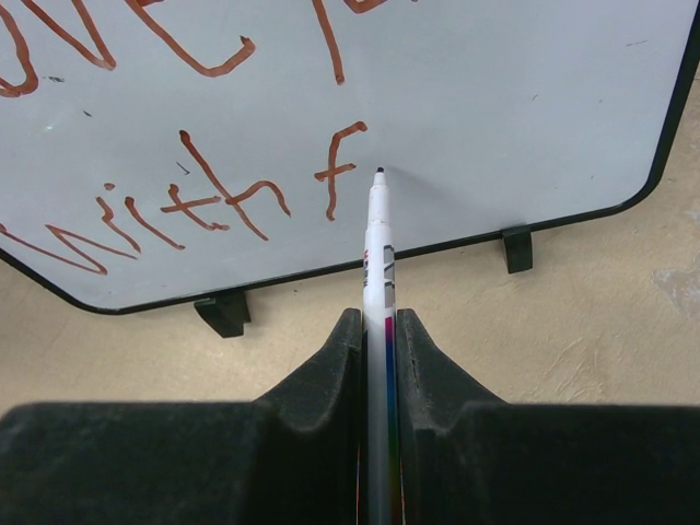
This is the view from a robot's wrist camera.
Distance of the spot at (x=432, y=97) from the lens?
167 mm
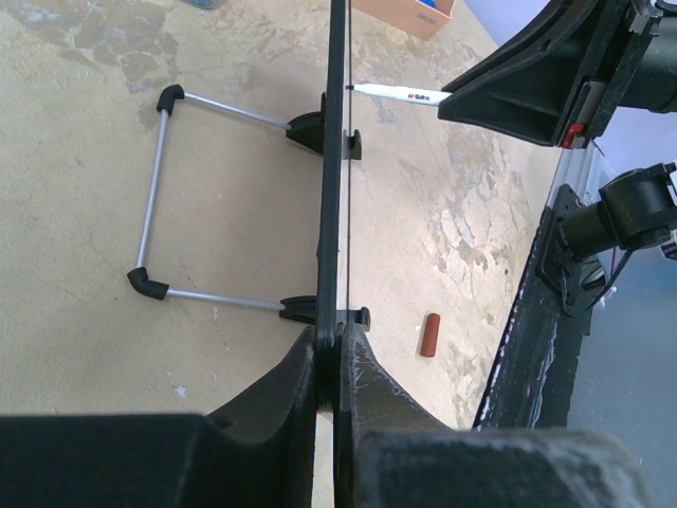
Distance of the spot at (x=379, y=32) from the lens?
533 mm
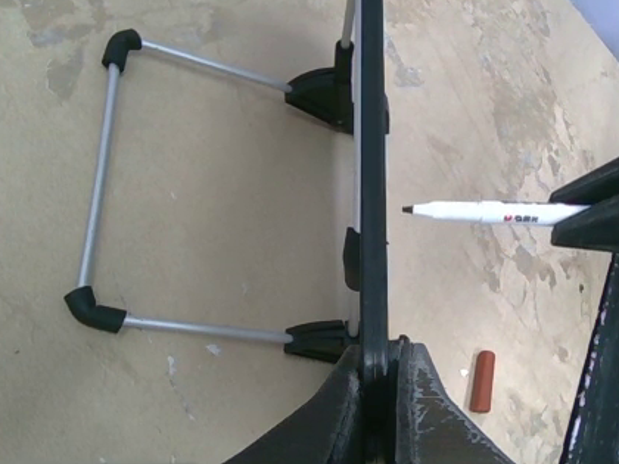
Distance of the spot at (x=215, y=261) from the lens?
333 mm
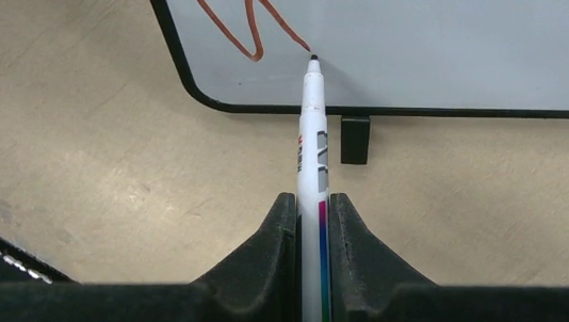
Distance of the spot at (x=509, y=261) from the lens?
239 mm
